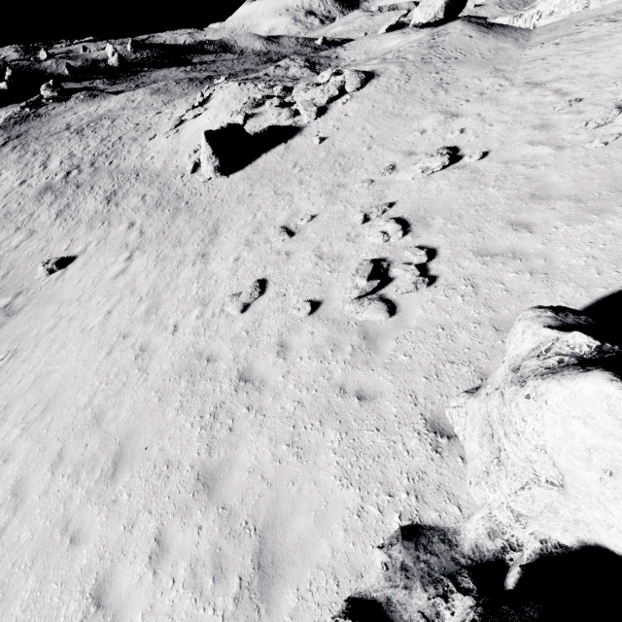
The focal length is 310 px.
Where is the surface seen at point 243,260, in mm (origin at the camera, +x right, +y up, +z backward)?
(-2360, 1749, -10867)

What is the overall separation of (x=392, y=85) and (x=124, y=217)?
16.8 m

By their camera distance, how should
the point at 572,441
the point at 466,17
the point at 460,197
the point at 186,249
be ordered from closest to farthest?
the point at 572,441
the point at 460,197
the point at 186,249
the point at 466,17

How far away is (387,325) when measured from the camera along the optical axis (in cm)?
652

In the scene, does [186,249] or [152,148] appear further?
[152,148]

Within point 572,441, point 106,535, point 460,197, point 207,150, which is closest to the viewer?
point 572,441

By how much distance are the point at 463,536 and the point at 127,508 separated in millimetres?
5802

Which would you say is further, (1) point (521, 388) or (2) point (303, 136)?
(2) point (303, 136)

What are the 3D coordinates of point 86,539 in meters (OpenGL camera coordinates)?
(-4.16, -4.23, -5.75)

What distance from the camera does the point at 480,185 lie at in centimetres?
873

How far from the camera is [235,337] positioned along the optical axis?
27.0ft

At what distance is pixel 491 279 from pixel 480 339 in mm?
1558

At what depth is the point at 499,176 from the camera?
8.67m

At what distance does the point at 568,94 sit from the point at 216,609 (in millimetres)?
16265

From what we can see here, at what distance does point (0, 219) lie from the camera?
22.3m

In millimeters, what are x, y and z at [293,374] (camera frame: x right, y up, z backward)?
(-382, -1353, -6609)

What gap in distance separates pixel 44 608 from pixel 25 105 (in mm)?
59949

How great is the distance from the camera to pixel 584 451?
2445mm

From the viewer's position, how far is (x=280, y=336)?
24.9 feet

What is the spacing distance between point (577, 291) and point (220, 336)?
25.7ft

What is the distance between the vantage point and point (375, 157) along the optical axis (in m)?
12.9

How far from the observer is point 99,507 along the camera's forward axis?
20.1ft

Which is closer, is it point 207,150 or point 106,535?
point 106,535
